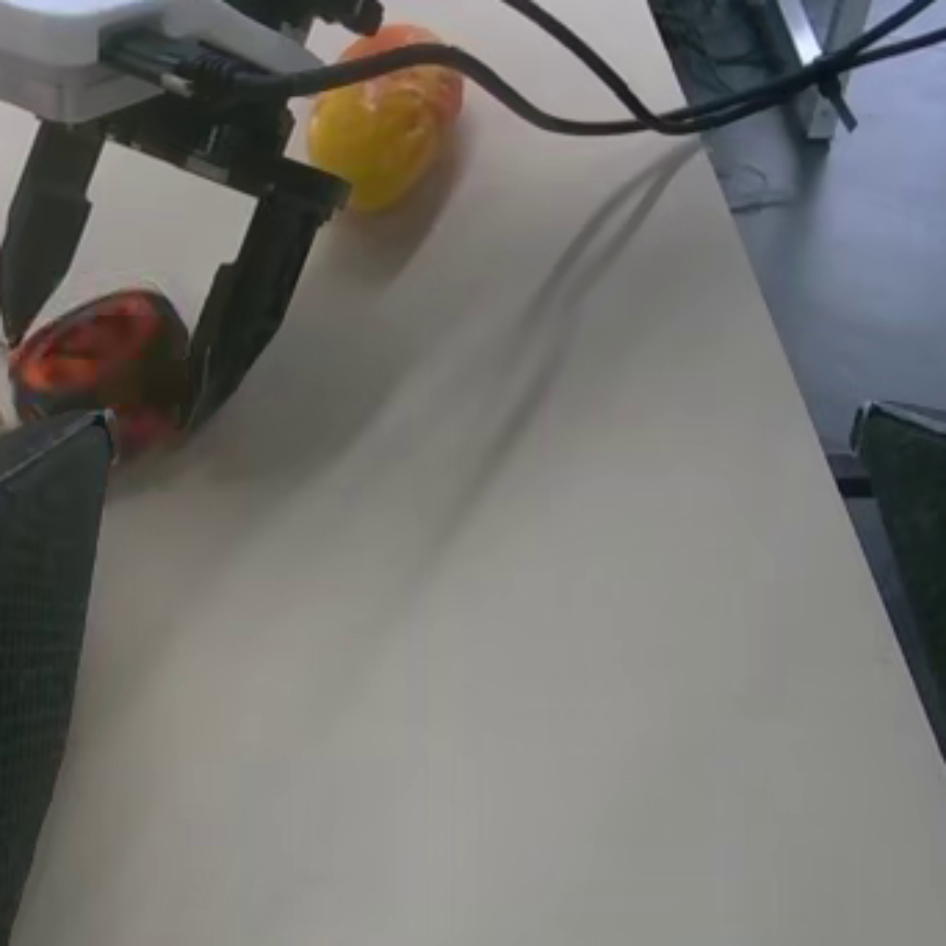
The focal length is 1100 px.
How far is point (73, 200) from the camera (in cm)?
32.1
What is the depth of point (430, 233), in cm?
39.9
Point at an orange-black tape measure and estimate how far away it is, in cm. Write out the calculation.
Location: (114, 352)
Edges: (9, 373), (186, 373)
Apparent size = 186 − 9 = 177 px
True size ≈ 5.2 cm
Distance = focal length × true size / apparent size = 1100 × 5.2 / 177 = 32.3 cm
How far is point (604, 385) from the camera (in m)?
0.342
